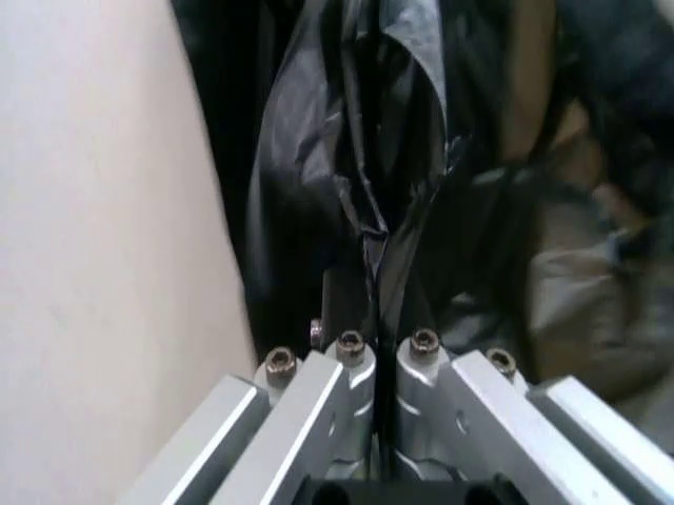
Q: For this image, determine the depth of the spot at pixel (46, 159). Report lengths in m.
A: 0.282
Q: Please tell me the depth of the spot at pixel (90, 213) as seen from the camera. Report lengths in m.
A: 0.305
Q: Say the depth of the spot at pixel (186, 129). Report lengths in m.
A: 0.314
